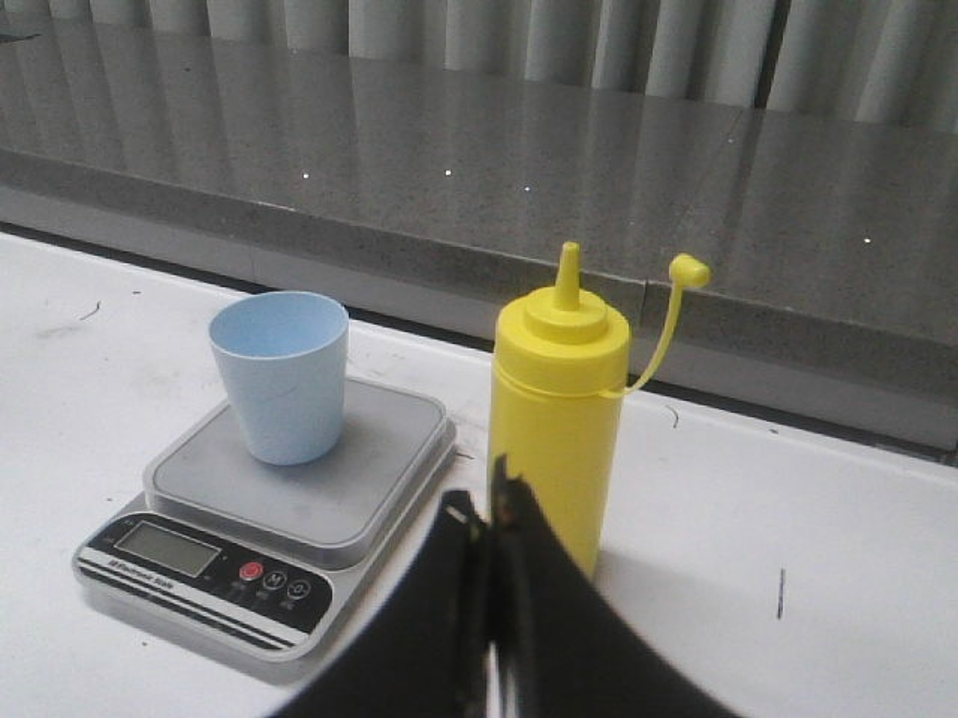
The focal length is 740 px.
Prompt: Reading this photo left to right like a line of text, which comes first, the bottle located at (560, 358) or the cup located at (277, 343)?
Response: the cup

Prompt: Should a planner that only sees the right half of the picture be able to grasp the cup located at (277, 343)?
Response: no

